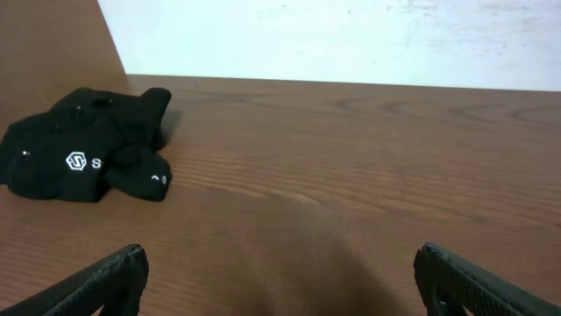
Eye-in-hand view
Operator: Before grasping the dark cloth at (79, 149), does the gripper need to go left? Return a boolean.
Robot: true
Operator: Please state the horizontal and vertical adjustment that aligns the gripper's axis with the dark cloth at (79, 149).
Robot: Move the gripper 24.7 centimeters left and 6.9 centimeters down.
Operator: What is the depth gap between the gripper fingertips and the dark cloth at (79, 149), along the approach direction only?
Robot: 24.1 centimeters or so.
